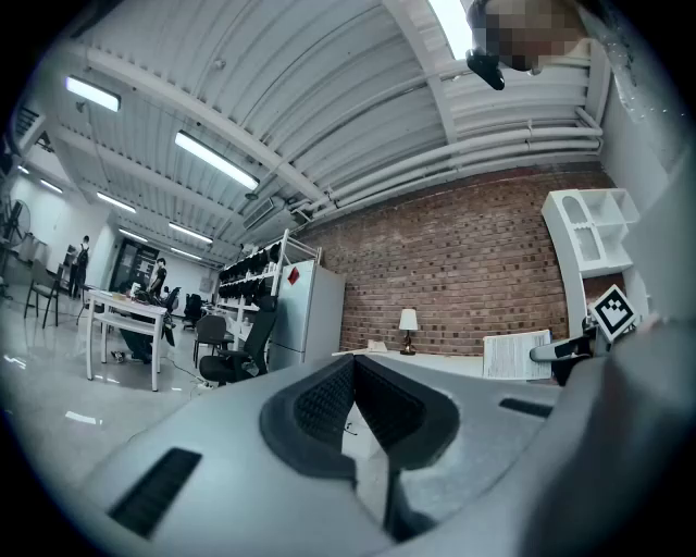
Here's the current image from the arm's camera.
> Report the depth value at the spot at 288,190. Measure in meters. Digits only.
2.383
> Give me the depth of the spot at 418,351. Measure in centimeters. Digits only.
129.5
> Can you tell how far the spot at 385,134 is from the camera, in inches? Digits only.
57.2
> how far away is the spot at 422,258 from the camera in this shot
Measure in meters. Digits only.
1.519
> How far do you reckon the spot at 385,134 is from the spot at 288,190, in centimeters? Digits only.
167.6
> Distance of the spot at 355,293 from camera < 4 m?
Yes
